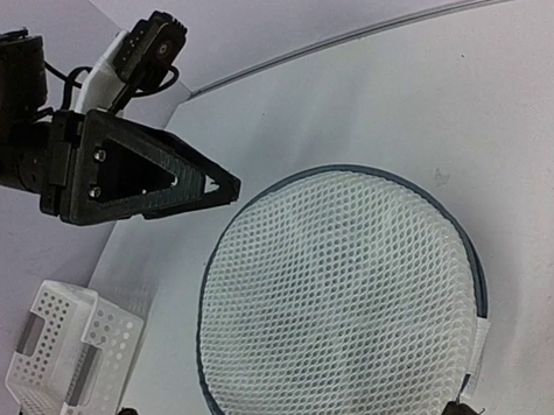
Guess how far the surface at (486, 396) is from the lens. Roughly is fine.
9 inches
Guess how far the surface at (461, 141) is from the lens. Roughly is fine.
14 inches
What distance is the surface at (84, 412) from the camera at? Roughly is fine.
16 inches
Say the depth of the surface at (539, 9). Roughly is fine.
14 inches
